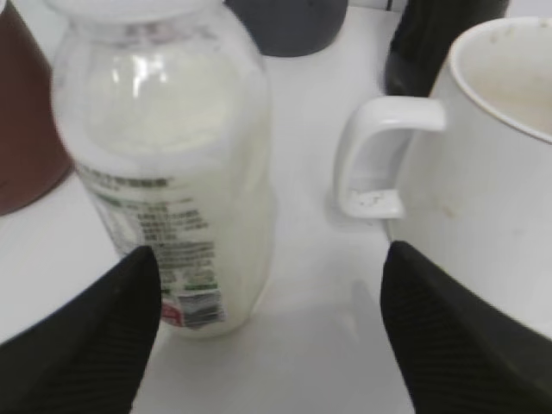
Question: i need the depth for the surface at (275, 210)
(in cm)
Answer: The surface at (275, 210) sits about 20.7cm away.

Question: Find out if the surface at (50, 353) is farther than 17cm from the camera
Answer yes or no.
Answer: No.

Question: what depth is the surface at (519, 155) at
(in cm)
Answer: It's 12.0cm away.

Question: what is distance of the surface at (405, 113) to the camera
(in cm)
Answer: Around 14.1cm.

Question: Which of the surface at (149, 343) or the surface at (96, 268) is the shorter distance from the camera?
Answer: That's the surface at (149, 343).

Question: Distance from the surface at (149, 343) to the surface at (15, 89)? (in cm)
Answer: Roughly 12.8cm in a straight line.

